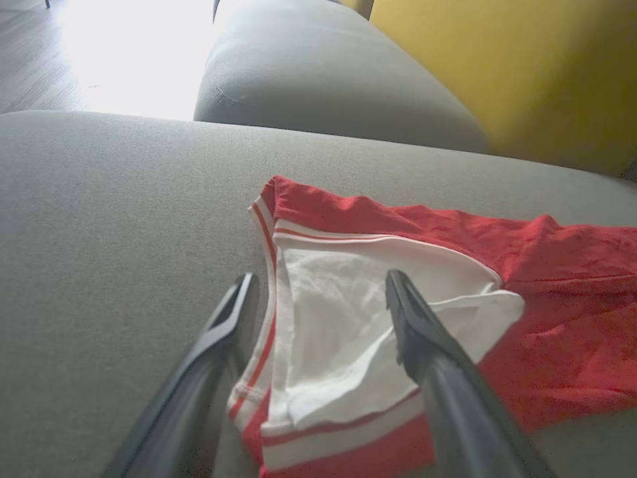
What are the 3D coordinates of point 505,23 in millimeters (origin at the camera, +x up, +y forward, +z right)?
(446, 636, 388)

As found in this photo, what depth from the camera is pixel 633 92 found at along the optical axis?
528 millimetres

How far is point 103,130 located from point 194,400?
0.341 m

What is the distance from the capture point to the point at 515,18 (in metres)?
0.613

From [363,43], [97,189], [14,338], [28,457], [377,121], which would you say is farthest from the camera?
[363,43]

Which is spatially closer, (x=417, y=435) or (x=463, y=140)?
(x=417, y=435)

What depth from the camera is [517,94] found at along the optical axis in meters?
0.607

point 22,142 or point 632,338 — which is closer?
point 632,338

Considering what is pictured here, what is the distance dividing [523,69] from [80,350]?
0.771 metres

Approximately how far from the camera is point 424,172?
1.194 feet

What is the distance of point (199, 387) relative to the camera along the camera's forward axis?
2.54 inches

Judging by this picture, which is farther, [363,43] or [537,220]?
[363,43]

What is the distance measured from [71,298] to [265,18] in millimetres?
869

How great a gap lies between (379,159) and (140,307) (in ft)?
0.925

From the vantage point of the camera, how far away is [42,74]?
1.086 metres

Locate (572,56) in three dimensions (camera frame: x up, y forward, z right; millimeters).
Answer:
(307, 512, 426)

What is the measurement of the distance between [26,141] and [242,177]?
0.196 metres

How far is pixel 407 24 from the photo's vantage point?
99.9 cm

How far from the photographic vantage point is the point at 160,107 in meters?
1.100

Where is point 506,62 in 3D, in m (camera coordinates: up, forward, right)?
(0.359, 0.630, 0.381)

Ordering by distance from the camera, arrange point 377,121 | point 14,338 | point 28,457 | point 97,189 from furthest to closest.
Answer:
point 377,121, point 97,189, point 14,338, point 28,457

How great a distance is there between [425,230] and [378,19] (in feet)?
4.162

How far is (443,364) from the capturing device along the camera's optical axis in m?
0.071
